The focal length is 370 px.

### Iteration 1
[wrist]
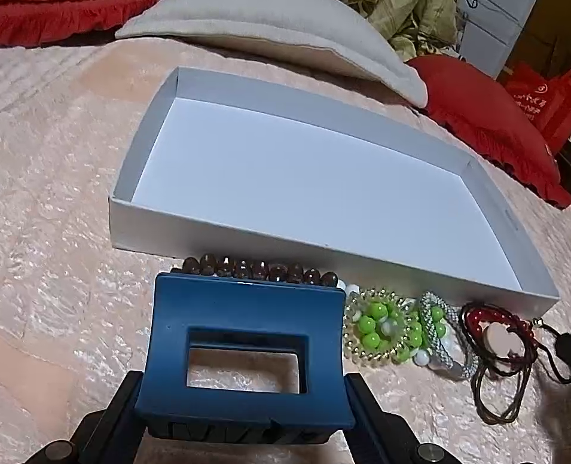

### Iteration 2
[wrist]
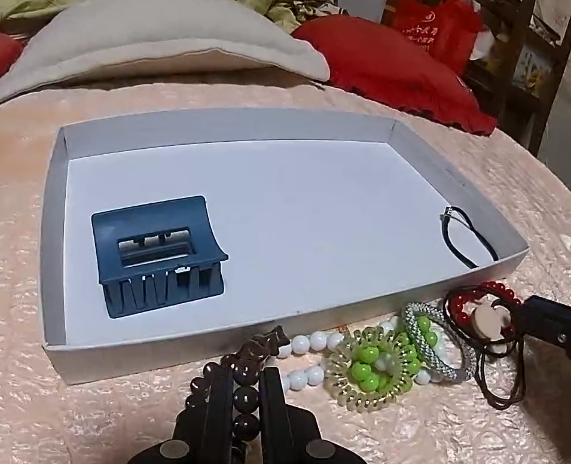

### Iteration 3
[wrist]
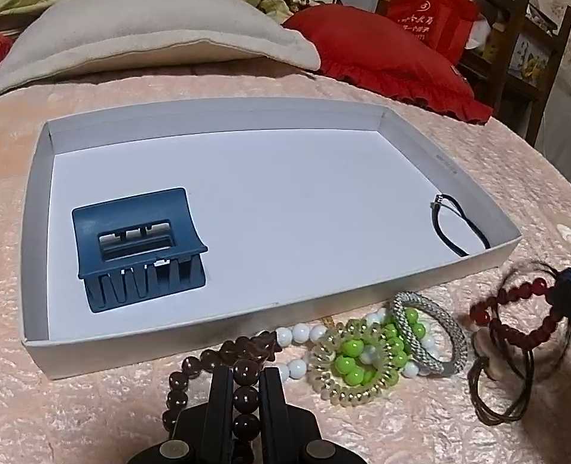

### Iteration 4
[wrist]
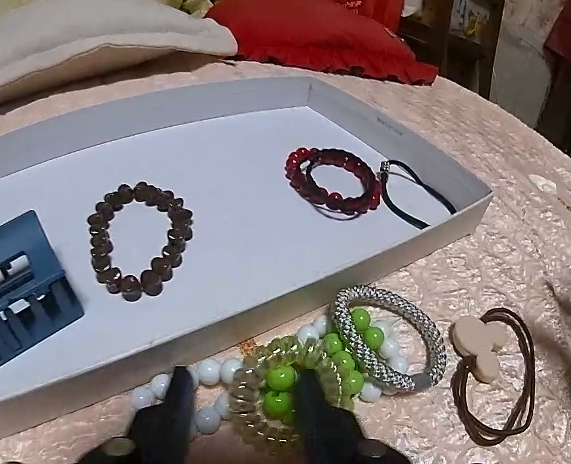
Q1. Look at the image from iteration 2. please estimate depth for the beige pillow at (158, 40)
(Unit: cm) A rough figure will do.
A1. 38

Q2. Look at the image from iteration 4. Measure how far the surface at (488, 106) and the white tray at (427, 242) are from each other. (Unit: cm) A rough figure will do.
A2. 47

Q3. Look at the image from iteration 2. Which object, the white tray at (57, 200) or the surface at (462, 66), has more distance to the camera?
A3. surface at (462, 66)

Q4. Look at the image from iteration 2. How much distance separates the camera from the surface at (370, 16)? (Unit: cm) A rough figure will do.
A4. 122

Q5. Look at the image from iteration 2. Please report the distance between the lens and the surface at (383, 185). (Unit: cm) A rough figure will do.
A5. 32

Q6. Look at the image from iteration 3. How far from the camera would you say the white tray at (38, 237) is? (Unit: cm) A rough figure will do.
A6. 17

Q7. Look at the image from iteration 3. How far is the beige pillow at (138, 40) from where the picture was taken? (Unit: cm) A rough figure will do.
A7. 37

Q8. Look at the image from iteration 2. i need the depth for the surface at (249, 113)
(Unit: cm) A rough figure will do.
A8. 32

